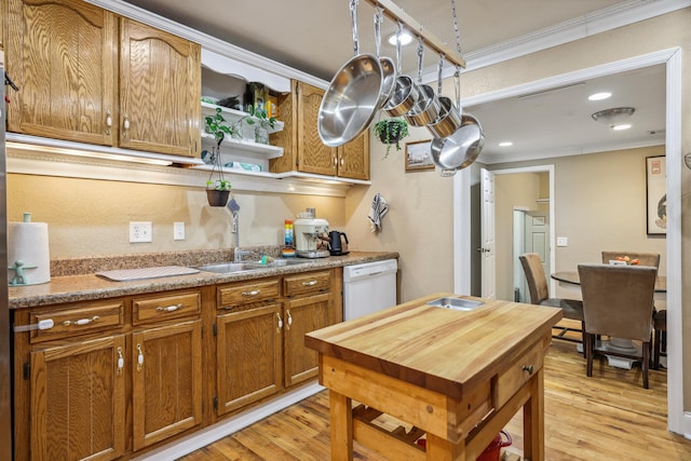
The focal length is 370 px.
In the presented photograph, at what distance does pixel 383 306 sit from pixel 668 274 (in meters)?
1.90

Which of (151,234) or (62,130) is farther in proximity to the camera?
(151,234)

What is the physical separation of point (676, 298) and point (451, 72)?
6.99 ft

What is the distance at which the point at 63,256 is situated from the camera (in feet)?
6.72

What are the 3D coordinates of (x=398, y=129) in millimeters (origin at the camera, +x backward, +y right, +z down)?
(-2986, 435, -826)

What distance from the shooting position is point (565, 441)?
6.83ft

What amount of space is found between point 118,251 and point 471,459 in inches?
86.4

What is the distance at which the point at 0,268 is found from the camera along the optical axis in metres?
1.33

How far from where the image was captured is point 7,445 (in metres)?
1.38

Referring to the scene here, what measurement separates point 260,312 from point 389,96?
1542 mm

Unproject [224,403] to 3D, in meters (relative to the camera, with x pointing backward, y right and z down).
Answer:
(-2.09, -0.69, 0.98)

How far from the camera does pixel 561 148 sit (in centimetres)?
514

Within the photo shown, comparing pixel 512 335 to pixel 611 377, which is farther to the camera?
pixel 611 377

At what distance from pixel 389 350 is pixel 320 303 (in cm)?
154

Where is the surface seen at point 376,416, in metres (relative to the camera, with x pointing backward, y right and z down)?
(-1.38, 0.12, 0.70)

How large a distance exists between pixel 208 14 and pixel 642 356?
3.86 meters

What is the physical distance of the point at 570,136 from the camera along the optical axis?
454 centimetres

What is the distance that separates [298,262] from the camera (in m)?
2.64

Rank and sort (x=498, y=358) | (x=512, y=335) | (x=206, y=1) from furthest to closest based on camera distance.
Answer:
1. (x=206, y=1)
2. (x=512, y=335)
3. (x=498, y=358)

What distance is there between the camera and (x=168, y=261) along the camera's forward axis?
244 centimetres

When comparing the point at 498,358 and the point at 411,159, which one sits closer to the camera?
the point at 498,358

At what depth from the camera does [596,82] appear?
2.46m

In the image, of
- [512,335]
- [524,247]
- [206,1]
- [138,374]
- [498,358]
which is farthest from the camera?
[524,247]
